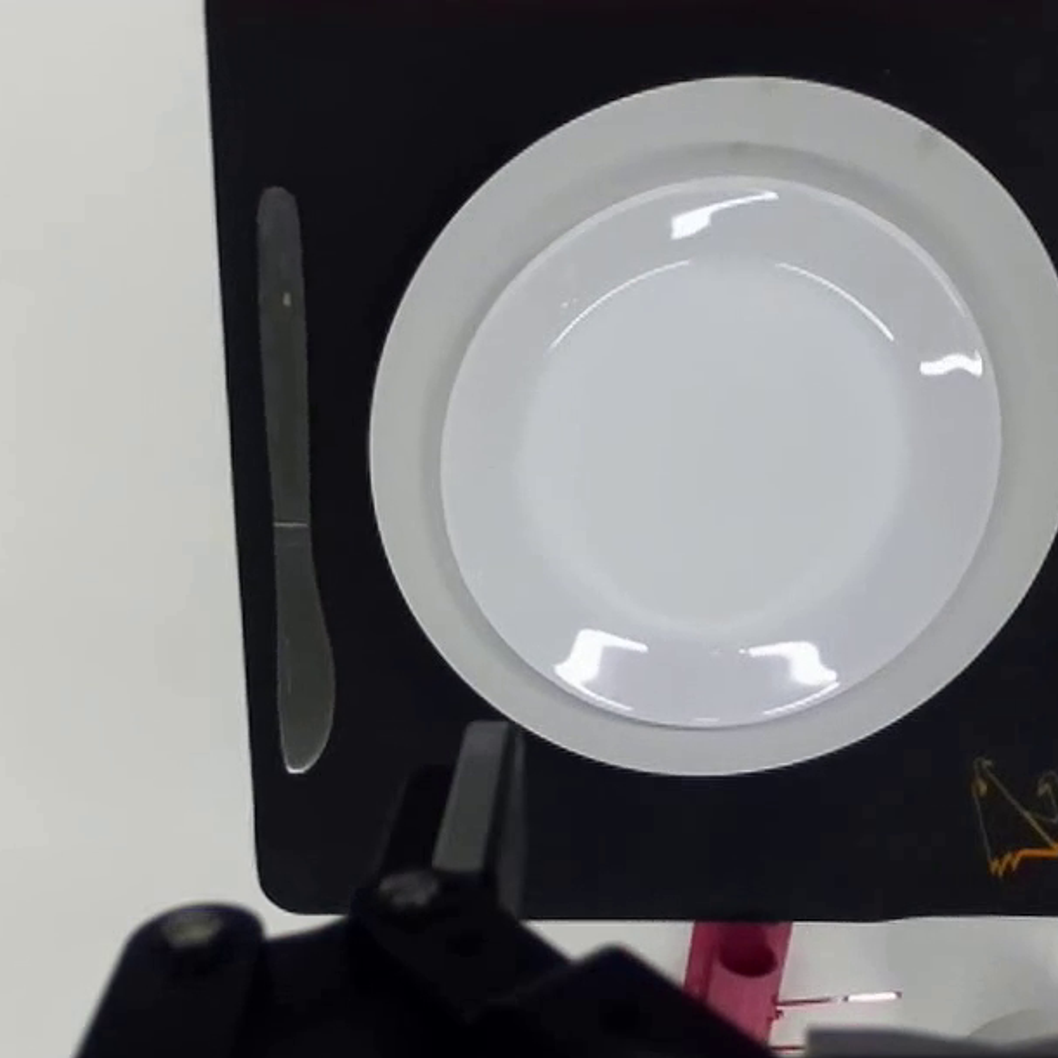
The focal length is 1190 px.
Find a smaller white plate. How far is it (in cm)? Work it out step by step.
Pixel: (711, 453)
Endpoints: (441, 450), (996, 450)
Apparent size = 996 − 441 = 555 px
Actual size ≈ 19.0 cm
Distance = focal length × actual size / apparent size = 1190 × 19.0 / 555 = 40.7 cm
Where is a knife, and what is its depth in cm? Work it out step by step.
Pixel: (292, 469)
Endpoints: (279, 187), (309, 767)
Apparent size = √((309 − 279)² + (767 − 187)²) = 581 px
Actual size ≈ 21.1 cm
Distance = focal length × actual size / apparent size = 1190 × 21.1 / 581 = 43.2 cm
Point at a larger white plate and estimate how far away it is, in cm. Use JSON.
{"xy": [902, 174], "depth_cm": 36.6}
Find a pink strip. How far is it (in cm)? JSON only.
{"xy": [739, 972], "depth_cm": 50.6}
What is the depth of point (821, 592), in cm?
43.5
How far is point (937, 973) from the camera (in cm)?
53.4
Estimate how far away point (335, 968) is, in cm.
11.4
